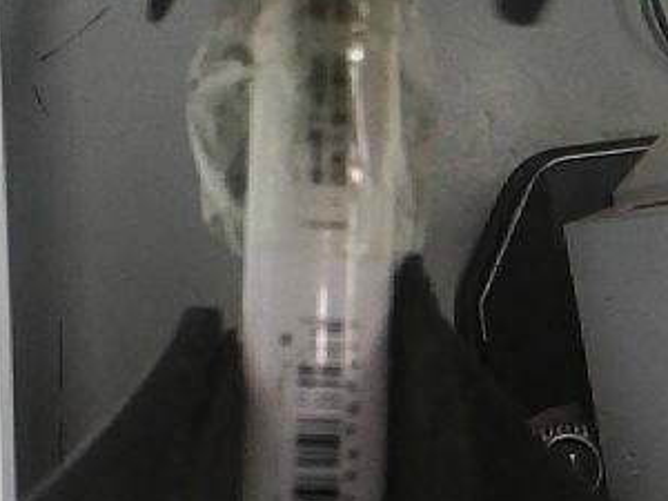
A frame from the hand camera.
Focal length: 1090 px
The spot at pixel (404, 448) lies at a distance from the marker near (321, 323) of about 14 mm.
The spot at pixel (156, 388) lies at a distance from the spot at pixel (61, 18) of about 1118 mm.
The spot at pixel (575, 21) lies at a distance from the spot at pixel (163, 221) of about 470 mm.
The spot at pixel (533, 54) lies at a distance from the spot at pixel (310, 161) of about 1035 mm.
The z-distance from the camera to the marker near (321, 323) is 108 mm.
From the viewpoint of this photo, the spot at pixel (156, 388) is 104 mm away.
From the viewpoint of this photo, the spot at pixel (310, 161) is 110 mm away.
